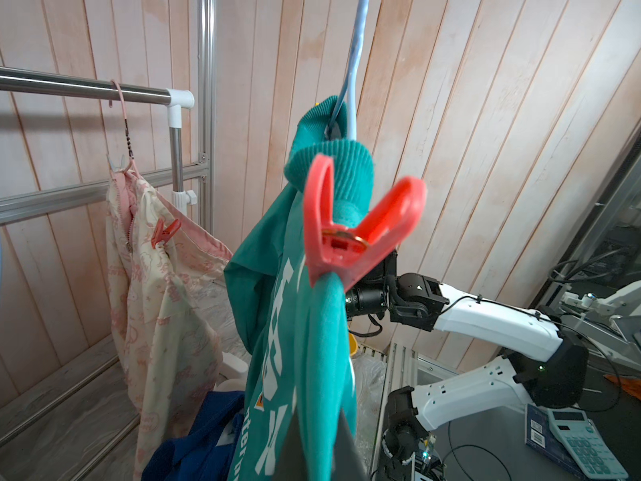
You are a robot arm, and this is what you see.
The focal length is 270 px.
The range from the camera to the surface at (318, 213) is 8 centimeters.
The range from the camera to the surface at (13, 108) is 45 centimeters.
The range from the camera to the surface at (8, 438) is 48 centimeters.
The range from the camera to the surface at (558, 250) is 64 centimeters.
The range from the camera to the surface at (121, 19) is 56 centimeters.
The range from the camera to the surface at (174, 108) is 47 centimeters.
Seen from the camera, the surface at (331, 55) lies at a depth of 68 centimeters.
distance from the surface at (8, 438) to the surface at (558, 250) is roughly 119 centimeters
